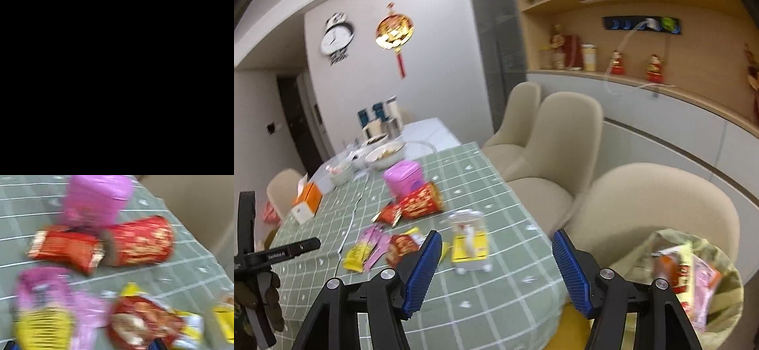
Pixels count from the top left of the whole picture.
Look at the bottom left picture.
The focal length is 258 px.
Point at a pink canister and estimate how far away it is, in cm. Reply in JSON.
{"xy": [98, 197], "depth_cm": 30.5}
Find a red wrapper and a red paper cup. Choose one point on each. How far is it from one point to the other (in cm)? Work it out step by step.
Red wrapper: pixel (65, 245), depth ≈ 30.7 cm
Red paper cup: pixel (141, 245), depth ≈ 31.5 cm
Difference across the image ≈ 9.4 cm
Depth difference = 31.5 - 30.7 = 0.8 cm
Total distance = √(difference across the image² + depth difference²) = √(9.4² + 0.8²) = 9.4 cm
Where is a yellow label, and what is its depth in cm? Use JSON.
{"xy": [227, 323], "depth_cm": 29.7}
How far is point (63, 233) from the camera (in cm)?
32.1
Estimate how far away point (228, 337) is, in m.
0.28
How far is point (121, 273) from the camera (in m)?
0.34
